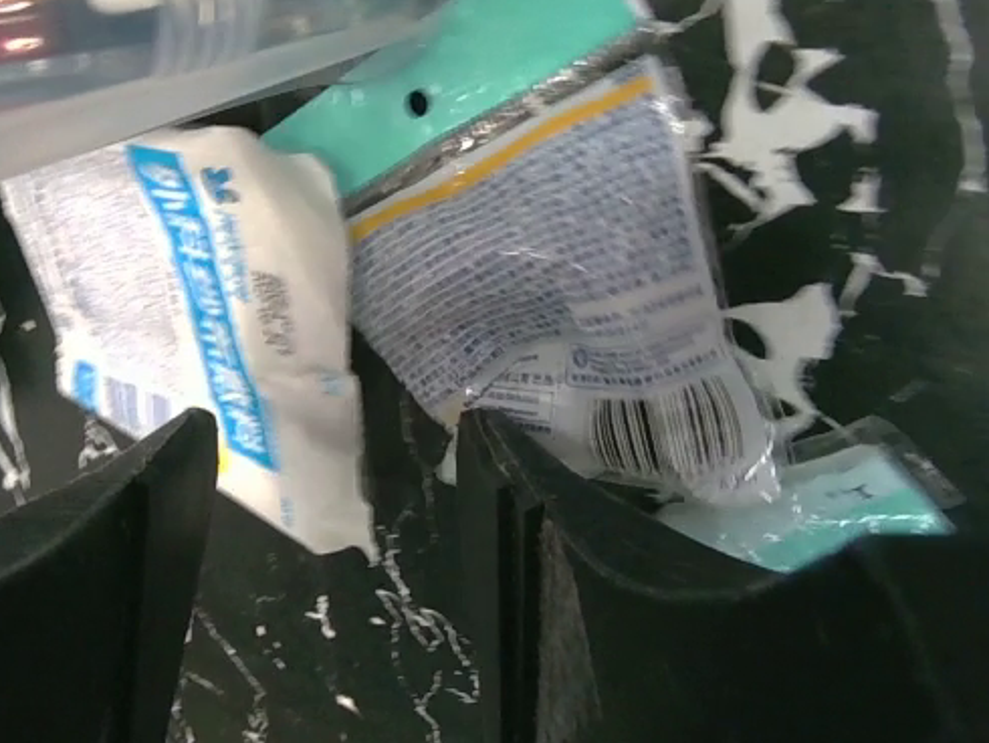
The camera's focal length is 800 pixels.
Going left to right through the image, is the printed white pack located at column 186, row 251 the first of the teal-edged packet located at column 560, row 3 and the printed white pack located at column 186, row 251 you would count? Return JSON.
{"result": "yes"}

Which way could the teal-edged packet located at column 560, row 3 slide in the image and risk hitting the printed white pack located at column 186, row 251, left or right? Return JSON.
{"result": "left"}

